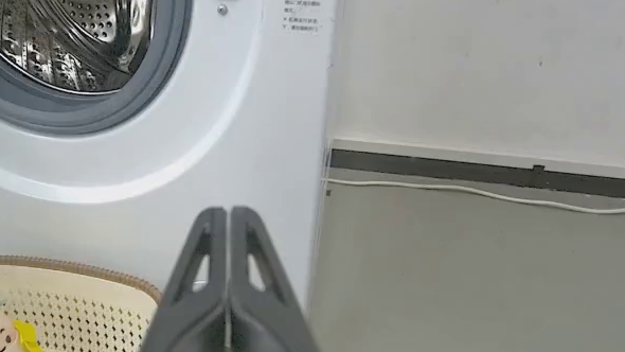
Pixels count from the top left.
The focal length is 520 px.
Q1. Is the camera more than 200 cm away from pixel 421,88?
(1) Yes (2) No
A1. 2

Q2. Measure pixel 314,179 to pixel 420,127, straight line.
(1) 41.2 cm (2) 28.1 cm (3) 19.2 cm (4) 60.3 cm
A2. 4

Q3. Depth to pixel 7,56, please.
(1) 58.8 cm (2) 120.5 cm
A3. 1

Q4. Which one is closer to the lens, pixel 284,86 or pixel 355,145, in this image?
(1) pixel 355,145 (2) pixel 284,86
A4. 2

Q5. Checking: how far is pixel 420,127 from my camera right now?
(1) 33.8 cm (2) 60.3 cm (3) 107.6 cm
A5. 3

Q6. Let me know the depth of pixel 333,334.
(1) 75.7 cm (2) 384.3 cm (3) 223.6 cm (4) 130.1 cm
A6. 1

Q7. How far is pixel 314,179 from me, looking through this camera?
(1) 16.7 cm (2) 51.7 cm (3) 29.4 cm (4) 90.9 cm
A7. 2

